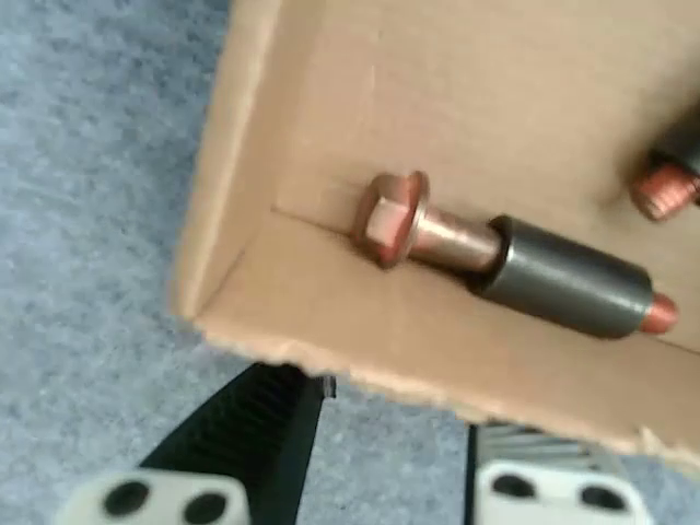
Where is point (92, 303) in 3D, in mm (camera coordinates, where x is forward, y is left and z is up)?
(121, 63, -10)

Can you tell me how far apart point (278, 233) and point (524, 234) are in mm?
50

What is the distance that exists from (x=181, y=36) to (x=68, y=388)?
92 millimetres

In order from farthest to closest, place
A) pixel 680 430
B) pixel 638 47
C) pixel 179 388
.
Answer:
pixel 179 388, pixel 638 47, pixel 680 430

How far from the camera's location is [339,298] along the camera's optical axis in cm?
8.6

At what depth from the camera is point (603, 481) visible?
2.84 inches

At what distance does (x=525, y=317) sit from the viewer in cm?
10.6

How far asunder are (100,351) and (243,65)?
9.6 cm

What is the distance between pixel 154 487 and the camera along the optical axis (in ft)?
0.244

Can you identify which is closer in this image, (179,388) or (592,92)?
(592,92)

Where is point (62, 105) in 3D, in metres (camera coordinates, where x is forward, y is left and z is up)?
(0.106, 0.061, 0.033)

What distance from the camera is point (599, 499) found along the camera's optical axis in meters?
0.071

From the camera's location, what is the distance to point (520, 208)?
11.6cm

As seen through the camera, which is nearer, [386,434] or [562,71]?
[562,71]

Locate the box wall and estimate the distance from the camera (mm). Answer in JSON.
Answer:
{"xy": [361, 327], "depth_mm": 80}

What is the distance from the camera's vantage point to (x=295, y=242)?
0.330ft

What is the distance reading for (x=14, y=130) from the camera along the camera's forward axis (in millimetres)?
107

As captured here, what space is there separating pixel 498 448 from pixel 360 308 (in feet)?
0.106
